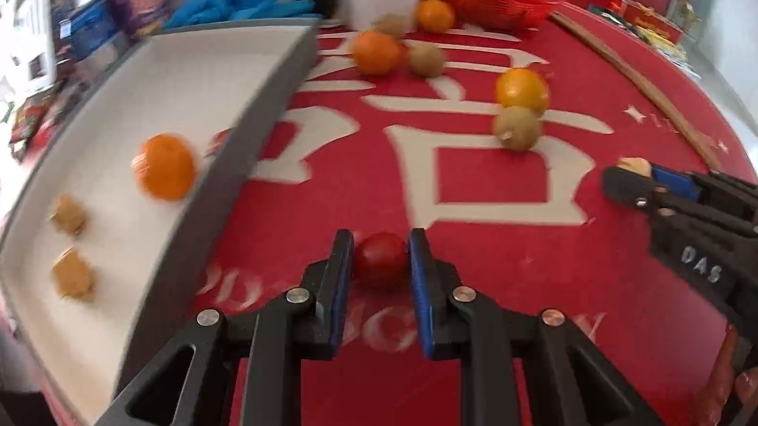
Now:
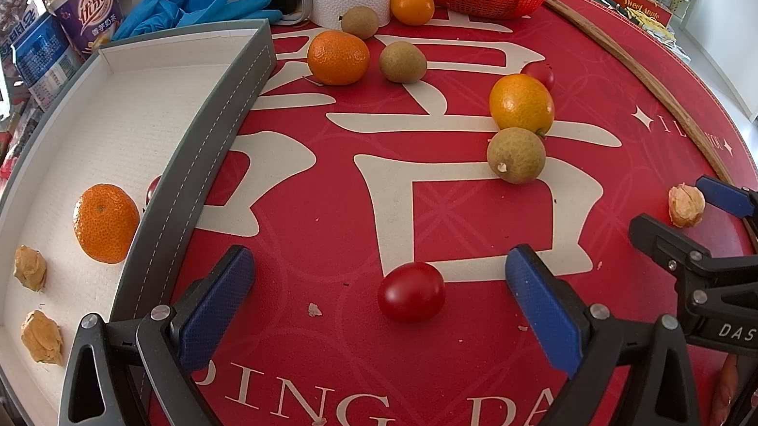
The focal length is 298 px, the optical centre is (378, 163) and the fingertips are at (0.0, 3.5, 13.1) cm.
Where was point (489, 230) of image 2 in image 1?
[496, 185]
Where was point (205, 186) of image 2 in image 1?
[260, 146]
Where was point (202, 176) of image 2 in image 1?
[258, 139]
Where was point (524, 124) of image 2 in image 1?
[523, 105]
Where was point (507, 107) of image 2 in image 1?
[510, 93]
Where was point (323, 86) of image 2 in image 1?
[360, 75]
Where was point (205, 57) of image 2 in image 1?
[256, 48]
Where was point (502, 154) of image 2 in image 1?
[504, 125]
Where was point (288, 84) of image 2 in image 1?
[330, 74]
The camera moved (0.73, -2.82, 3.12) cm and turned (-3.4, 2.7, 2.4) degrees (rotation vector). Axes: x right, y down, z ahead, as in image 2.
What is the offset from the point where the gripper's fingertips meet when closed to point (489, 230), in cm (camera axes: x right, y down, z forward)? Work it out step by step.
In image 1: (496, 185)
Lens distortion: small
With the camera's turn undone = (496, 185) rotated by (3.4, -2.7, -2.4) degrees = (480, 162)
Shift in y = 162 - 230 = -68 px
Pixels from centre = 162 - 163 = -1 px
Depth = (focal length * move down - pixels from centre * move ahead) / shift = (298 * (-2.82) - (-1) * 3.12) / (-68) = (-840.36 - (-3.12)) / (-68) = -837.24 / (-68) = 12.3 cm
Right of the camera ≈ 4.9 cm
Down from the camera ≈ 3.0 cm
Offset = (right, down, depth) - fingertips = (4.9, 3.0, 12.3) - (0.0, 3.5, 13.1) = (4.9, -0.5, -0.8) cm
Between the fingers? maybe
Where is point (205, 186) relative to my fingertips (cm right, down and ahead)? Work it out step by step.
In image 1: (260, 146)
Lens distortion: too large to triangulate
Depth ≈ 12.4 cm
Right of the camera ≈ -8.2 cm
Down from the camera ≈ 1.1 cm
Offset = (right, down, depth) - fingertips = (-8.2, 1.1, 12.4) - (0.0, 3.5, 13.1) = (-8.2, -2.4, -0.7) cm
Between the fingers? no
